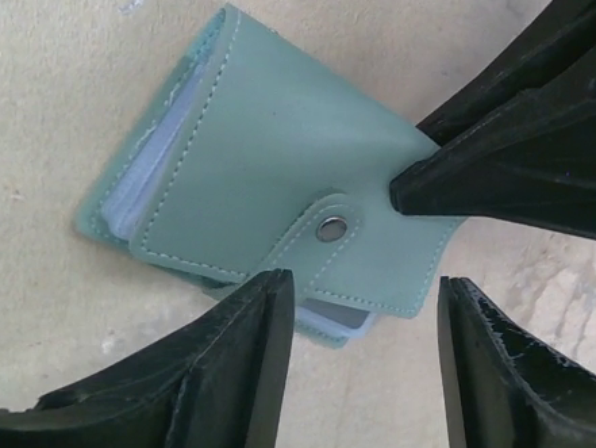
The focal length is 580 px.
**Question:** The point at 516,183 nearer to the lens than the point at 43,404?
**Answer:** No

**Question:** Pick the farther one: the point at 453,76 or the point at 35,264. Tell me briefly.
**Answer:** The point at 453,76 sits farther back.

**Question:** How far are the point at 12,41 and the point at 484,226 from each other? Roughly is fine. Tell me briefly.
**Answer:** It's about 18 centimetres.

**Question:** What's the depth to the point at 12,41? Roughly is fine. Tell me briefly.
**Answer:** 16 centimetres.

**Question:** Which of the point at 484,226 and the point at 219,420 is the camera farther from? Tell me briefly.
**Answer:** It would be the point at 484,226.

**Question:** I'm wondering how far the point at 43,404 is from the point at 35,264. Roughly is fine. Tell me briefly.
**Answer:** Roughly 10 centimetres in a straight line.

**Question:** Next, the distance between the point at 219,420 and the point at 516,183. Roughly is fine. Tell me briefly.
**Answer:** Straight line: 11 centimetres.

